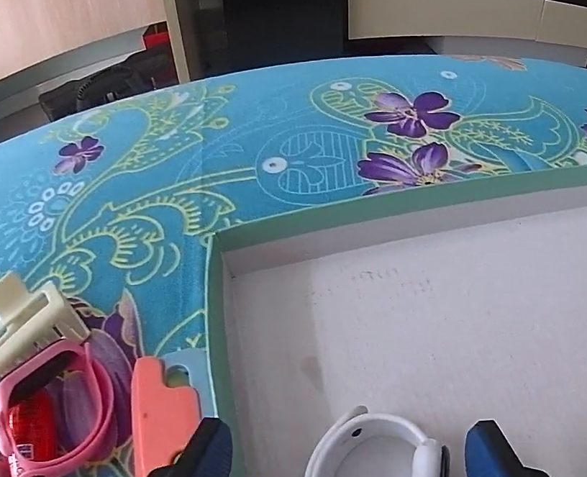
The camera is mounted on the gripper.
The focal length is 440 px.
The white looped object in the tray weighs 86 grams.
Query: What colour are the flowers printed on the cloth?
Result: The flowers on the cloth are purple.
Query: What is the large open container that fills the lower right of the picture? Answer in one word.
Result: Tray
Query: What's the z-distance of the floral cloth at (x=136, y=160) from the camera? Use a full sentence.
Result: In this image, the depth of the floral cloth at (x=136, y=160) is roughly 0.291 metres.
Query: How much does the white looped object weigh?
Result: The white looped object weighs 86 grams.
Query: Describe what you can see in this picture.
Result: A shallow tray with a pale inside and a green rim sits on a patterned cloth, with a white looped object inside it. Several small items, including a pink loop and a cream slotted piece, lie to the left of the tray. Dark objects and pale furniture are visible in the background.
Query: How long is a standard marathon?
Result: A standard marathon is about 42.2 kilometres long.
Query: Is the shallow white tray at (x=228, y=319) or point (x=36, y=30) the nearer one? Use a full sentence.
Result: Comparing how far the shallow white tray at (x=228, y=319) and point (x=36, y=30) are from the camera, the nearer is the shallow white tray at (x=228, y=319).
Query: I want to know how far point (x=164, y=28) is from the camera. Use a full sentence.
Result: Point (x=164, y=28) sits 1.280 metres from the camera.
